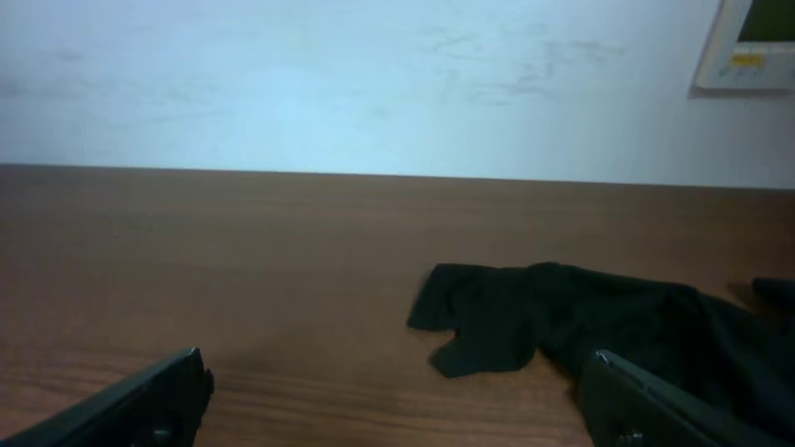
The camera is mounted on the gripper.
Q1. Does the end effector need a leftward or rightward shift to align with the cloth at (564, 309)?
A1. right

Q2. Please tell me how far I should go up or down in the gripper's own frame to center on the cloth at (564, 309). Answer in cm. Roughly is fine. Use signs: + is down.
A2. 12

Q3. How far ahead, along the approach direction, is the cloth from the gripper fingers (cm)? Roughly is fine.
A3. 19

